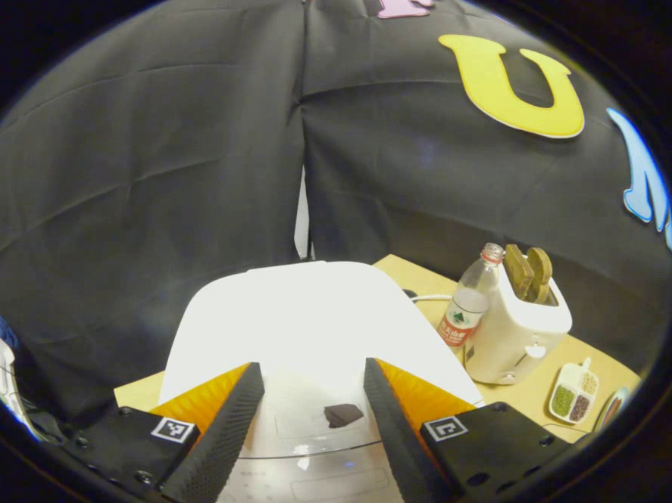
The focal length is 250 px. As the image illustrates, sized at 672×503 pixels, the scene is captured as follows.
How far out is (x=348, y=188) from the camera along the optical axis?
2.321 feet

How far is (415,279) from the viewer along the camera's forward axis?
640 mm

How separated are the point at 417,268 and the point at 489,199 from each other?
317 millimetres

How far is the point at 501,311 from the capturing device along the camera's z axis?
287 mm

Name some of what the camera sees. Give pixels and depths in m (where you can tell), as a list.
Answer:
- plastic bottle (466, 305): 0.339 m
- white holder (523, 327)
- white rice cooker (299, 327)

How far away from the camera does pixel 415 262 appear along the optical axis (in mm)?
684

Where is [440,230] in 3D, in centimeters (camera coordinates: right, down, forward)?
(27.2, -6.5, 58.5)

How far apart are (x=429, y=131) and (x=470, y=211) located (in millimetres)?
235

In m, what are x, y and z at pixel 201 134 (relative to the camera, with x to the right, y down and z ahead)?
(-0.349, -0.369, 0.505)

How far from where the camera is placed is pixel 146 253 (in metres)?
0.515

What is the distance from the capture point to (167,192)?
506mm

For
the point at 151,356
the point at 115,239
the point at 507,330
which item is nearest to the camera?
the point at 507,330

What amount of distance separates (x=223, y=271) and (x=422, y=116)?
0.747 m

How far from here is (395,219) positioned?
660 mm

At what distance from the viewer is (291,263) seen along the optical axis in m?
0.832

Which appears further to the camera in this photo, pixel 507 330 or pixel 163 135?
pixel 163 135

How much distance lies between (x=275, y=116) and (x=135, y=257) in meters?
0.618
